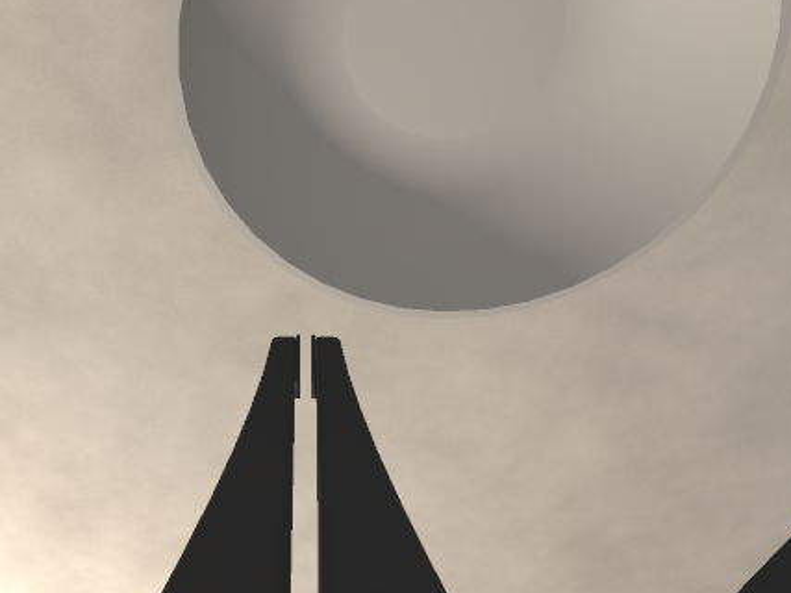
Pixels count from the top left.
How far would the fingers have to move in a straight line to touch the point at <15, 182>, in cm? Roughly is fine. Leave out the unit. 15
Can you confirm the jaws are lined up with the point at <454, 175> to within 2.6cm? No.
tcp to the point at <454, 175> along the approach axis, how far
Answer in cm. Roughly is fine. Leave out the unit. 9
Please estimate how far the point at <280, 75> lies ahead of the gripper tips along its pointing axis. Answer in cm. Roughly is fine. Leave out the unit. 9
